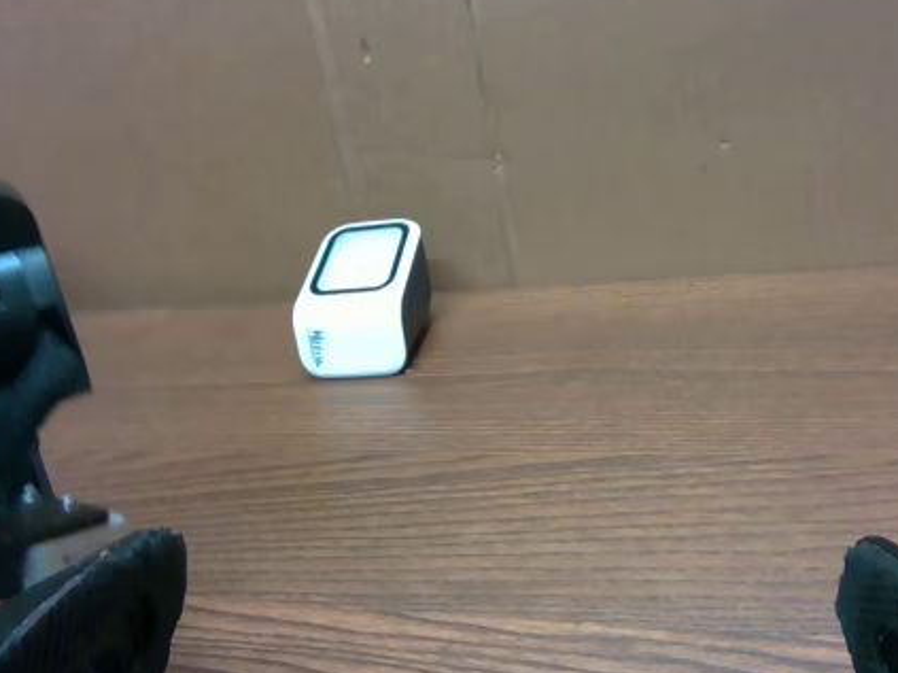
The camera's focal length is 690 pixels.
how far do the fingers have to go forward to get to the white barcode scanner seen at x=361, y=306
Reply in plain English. The along-axis distance from the fingertips to the white barcode scanner seen at x=361, y=306 works out to 399 millimetres.
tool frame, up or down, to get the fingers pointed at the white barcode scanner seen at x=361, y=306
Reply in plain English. To aim directly at the white barcode scanner seen at x=361, y=306, the end effector must shift, in its own frame, down.
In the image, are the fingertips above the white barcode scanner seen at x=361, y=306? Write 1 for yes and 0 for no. 0.
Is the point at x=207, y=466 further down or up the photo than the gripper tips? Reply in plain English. In the photo, the point at x=207, y=466 appears further up.
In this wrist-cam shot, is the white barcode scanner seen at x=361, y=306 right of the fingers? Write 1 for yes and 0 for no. 0
